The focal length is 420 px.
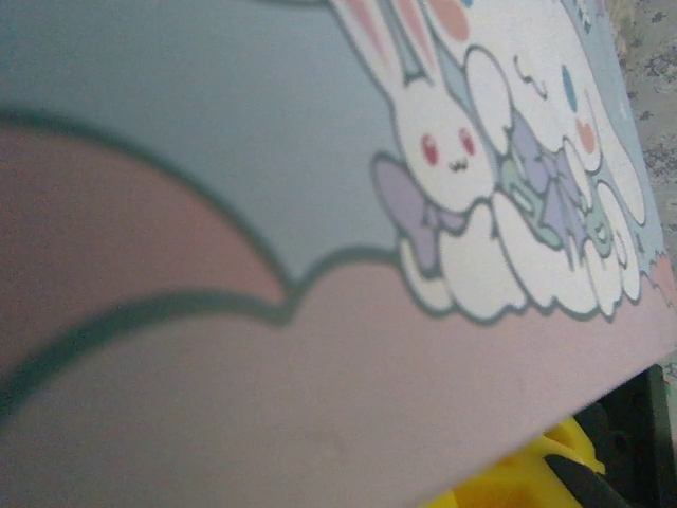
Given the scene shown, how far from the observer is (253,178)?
46 mm

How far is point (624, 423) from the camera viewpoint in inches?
5.58

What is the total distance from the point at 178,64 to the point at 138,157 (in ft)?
0.038

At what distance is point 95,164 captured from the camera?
38 mm

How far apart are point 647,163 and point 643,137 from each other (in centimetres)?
3.5

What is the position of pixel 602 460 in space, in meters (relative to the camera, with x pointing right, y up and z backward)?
(0.083, -0.066, -0.132)

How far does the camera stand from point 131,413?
0.036m

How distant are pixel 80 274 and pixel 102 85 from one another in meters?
0.019

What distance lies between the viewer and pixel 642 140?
0.547m

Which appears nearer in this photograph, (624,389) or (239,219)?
(239,219)

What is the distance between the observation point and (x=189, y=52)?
45mm

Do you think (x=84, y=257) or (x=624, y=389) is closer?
(x=84, y=257)

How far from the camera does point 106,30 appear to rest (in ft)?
0.134

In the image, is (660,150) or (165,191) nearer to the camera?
(165,191)

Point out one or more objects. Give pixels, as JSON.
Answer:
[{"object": "tin", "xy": [317, 212]}]

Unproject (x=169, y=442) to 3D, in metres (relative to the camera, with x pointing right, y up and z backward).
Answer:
(-0.016, -0.017, -0.037)

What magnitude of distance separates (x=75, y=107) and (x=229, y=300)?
2.3cm

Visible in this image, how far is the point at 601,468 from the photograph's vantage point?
13.0cm
